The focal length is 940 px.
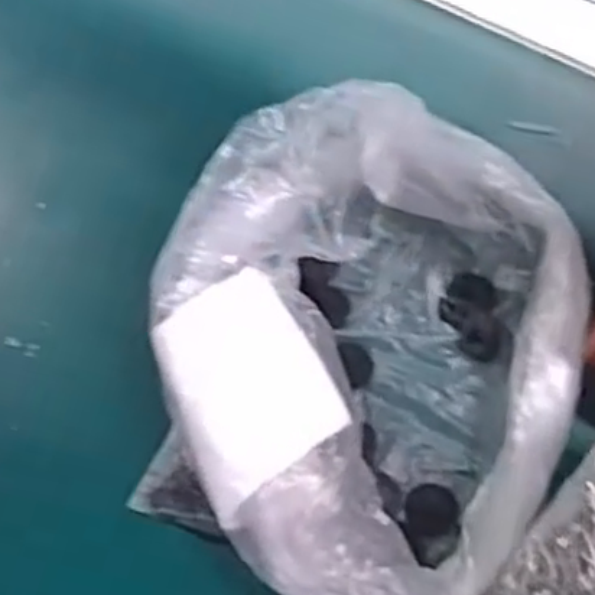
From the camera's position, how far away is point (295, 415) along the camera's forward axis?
0.363 meters

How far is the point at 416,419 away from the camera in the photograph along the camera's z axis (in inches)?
15.59

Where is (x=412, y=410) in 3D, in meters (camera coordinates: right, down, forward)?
(0.049, 0.047, 0.397)

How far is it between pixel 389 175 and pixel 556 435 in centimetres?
12.3

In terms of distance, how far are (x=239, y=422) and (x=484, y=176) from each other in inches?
5.62

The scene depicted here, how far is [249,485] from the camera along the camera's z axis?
1.156 ft

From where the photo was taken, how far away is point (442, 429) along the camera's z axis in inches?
15.50

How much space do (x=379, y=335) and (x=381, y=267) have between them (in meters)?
0.032

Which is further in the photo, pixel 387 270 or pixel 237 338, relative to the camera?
pixel 387 270

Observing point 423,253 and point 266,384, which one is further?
point 423,253

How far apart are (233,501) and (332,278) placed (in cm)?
11.2

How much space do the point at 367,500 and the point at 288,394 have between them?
1.93 inches

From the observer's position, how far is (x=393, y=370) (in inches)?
15.85

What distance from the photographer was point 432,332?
409mm

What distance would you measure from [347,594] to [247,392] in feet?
0.268

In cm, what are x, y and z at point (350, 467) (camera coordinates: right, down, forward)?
(2.0, 6.2, 35.6)

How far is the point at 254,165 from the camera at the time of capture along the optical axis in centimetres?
37.7

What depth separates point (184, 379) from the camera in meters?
0.372

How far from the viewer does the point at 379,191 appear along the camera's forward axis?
39.0 cm

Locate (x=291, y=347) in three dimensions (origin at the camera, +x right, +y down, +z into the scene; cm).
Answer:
(-0.2, 1.9, 37.3)

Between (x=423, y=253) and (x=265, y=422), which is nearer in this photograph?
(x=265, y=422)
